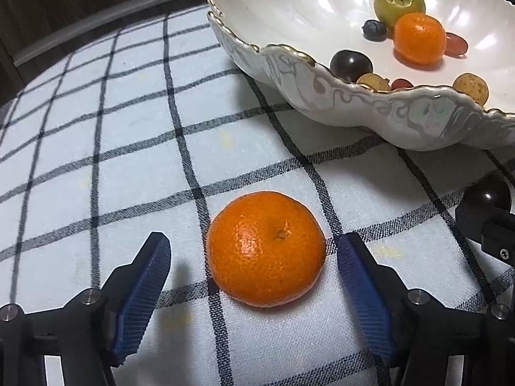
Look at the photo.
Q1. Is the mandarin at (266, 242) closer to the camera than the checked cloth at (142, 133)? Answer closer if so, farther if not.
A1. Closer.

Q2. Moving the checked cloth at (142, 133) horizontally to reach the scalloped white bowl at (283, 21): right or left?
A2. Right.

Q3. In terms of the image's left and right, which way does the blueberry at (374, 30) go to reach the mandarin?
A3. Left.

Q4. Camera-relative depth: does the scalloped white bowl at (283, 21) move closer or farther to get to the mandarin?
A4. Closer.

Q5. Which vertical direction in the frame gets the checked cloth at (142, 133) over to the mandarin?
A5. Down.

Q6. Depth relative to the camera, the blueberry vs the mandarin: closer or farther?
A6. Farther.

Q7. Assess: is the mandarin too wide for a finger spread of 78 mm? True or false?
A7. False.

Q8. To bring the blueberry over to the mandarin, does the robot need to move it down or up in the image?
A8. Down.

